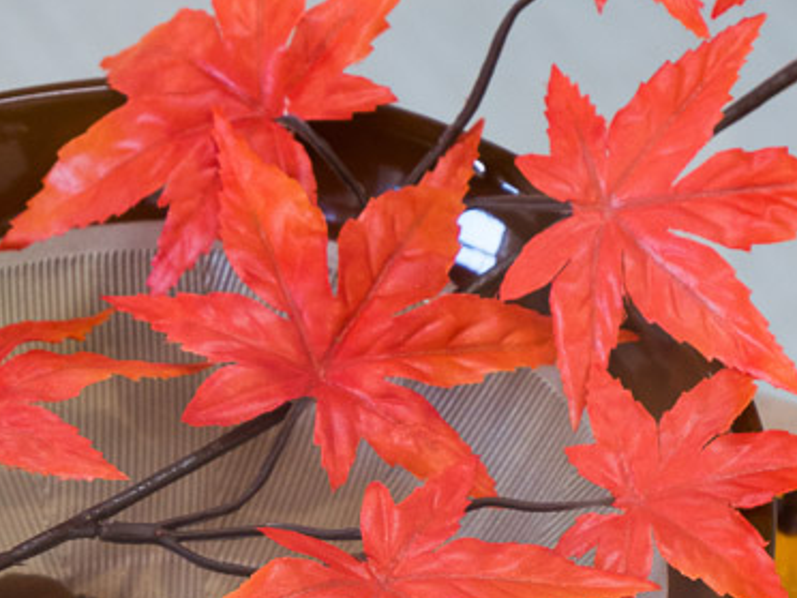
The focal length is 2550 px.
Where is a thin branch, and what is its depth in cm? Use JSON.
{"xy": [337, 532], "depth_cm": 45.6}
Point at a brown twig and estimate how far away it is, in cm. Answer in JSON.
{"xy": [493, 58], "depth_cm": 47.9}
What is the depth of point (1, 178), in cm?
53.3
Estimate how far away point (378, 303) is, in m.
0.465
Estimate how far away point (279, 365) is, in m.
0.465
